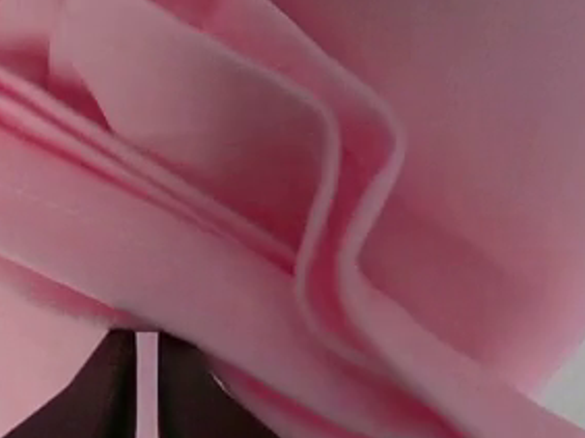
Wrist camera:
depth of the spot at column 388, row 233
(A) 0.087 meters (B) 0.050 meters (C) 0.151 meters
(C) 0.151 meters
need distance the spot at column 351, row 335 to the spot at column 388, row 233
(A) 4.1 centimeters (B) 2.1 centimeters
(B) 2.1 centimeters
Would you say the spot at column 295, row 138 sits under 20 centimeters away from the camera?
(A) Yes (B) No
(A) Yes
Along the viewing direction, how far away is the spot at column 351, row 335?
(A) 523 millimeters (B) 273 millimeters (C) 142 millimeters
(C) 142 millimeters
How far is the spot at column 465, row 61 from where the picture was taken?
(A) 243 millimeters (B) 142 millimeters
(B) 142 millimeters
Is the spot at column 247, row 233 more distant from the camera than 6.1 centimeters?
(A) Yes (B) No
(A) Yes
